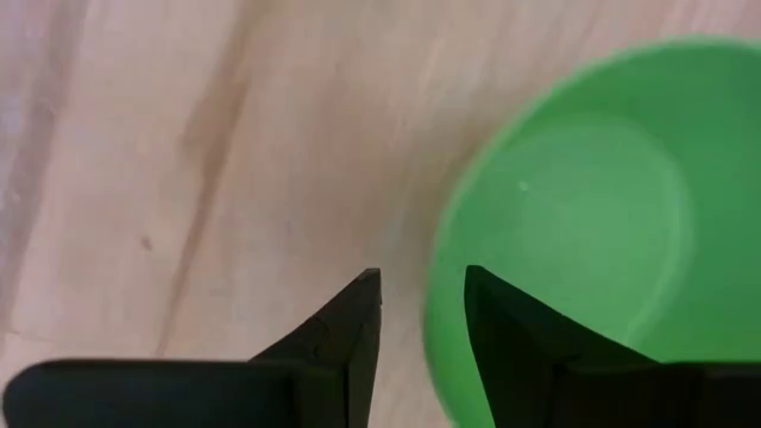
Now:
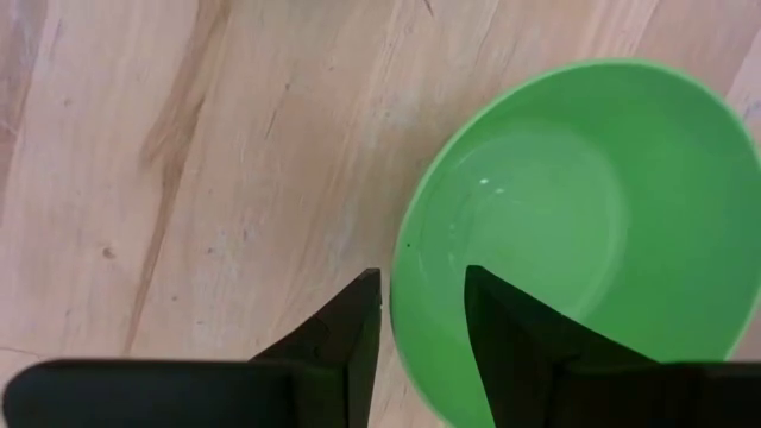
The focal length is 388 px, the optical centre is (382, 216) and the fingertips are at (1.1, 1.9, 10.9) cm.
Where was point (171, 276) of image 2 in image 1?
[210, 269]
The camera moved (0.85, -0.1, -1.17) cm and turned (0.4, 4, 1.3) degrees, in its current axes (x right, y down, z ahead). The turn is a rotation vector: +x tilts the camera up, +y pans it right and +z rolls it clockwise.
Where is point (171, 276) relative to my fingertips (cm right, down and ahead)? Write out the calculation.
Same point in image 1: (210, 269)
Lens distortion: small
With the camera's turn undone = (210, 269) rotated by (-0.4, -4, -1.3) degrees = (178, 278)
Shift in x = 178 - 171 = 7 px, too small to triangulate
Depth by eye ≈ 13.1 cm
Right of the camera = (x - centre x) × depth / focal length = (171 - 382) × 13.1 / 388 = -7.1 cm
Down from the camera = (y - centre y) × depth / focal length = (276 - 216) × 13.1 / 388 = 2.0 cm
From the fingertips = (right, down, depth) - fingertips = (-7.1, 2.0, 13.1) - (1.1, 1.9, 10.9) = (-8.2, 0.1, 2.2) cm
Would closing now pinch that exact spot? no
